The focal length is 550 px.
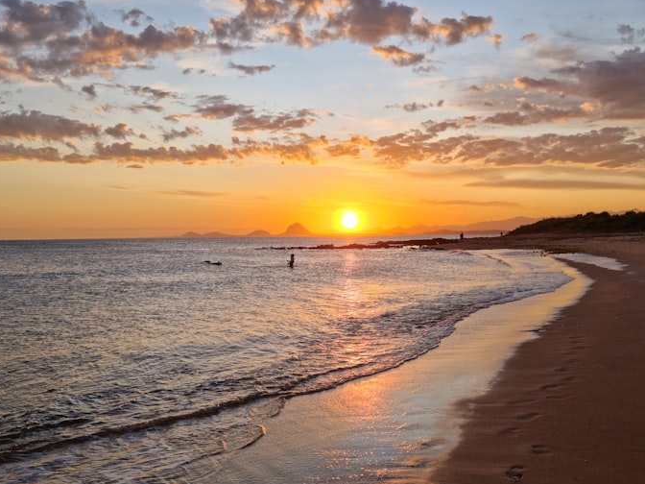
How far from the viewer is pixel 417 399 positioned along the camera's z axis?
927 centimetres

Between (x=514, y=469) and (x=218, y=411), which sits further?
(x=218, y=411)

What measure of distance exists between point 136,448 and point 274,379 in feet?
13.1

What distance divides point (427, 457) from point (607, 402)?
3.05 m

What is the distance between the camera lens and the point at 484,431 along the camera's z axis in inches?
288

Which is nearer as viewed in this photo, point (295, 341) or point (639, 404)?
point (639, 404)

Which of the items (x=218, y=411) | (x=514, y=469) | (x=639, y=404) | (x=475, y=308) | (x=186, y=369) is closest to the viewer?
(x=514, y=469)

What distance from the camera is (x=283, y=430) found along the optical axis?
821 cm

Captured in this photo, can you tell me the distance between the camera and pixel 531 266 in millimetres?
41858

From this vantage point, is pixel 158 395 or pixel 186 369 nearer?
pixel 158 395

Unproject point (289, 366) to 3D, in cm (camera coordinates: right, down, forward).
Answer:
(-75, 286, 1284)

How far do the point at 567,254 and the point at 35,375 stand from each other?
171 feet

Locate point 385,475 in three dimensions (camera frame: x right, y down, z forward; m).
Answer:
(0.70, 2.57, 6.18)

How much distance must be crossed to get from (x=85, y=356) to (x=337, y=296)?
16.0 m

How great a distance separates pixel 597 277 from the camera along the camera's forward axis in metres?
28.6

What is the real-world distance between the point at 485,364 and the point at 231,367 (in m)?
5.65

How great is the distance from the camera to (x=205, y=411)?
31.2 feet

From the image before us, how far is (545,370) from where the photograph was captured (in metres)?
10.3

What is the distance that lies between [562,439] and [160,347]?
1167cm

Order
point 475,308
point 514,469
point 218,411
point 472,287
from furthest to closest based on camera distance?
point 472,287 → point 475,308 → point 218,411 → point 514,469

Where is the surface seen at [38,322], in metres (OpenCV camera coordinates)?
(-10.74, 3.02, 21.26)

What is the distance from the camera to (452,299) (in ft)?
81.0

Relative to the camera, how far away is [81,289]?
1433 inches
